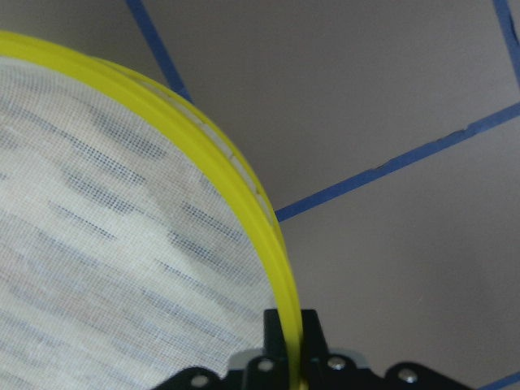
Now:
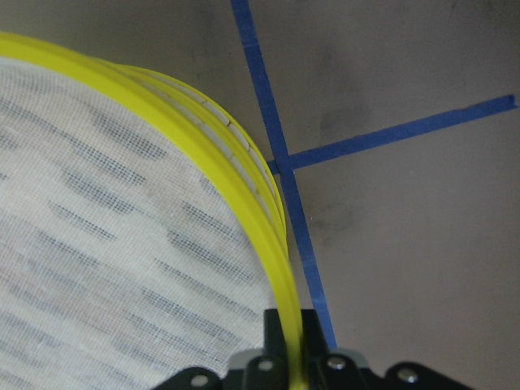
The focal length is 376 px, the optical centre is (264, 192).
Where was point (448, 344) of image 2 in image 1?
out of view
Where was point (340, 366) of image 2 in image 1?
on the gripper
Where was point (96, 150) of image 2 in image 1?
moved
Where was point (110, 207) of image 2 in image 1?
moved
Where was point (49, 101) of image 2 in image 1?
moved
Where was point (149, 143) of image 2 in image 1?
moved
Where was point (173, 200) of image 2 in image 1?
moved
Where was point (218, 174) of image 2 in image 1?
moved
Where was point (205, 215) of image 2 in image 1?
moved
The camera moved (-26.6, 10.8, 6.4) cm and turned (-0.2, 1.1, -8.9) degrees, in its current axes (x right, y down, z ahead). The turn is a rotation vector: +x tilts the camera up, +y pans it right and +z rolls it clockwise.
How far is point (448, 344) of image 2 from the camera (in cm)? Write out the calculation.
In image 1: out of view, so can't triangulate
Depth ≈ 28.5 cm
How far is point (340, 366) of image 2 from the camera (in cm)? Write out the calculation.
In image 1: it moves with the camera, so can't triangulate
Depth ≈ 11.1 cm
